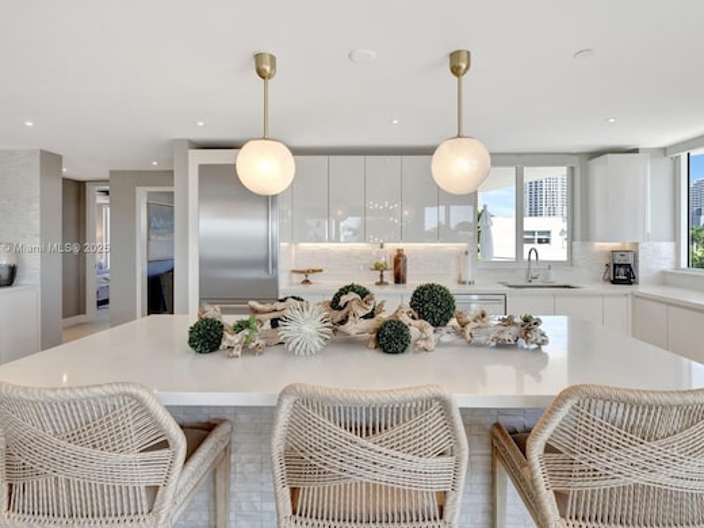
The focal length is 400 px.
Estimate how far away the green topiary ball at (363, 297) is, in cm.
184.5
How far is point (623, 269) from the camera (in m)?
4.242
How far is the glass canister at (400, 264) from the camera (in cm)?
421.1
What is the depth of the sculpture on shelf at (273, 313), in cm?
179.4
